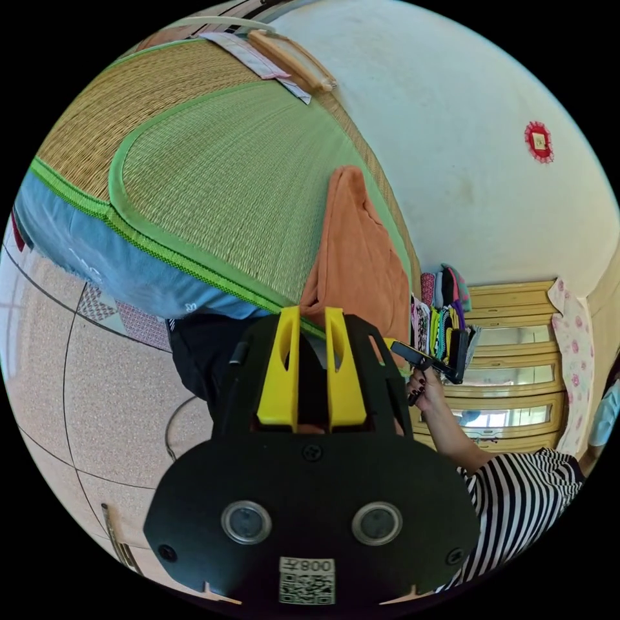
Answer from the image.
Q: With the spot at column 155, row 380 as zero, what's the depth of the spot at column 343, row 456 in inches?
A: Close to -19.8 inches.
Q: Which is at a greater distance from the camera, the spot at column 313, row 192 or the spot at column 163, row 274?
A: The spot at column 313, row 192, I'd say.
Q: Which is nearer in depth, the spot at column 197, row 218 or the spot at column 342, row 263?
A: the spot at column 197, row 218
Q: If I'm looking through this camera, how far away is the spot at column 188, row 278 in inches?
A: 6.7 inches or so.
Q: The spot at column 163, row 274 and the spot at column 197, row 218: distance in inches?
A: I get 2.9 inches.
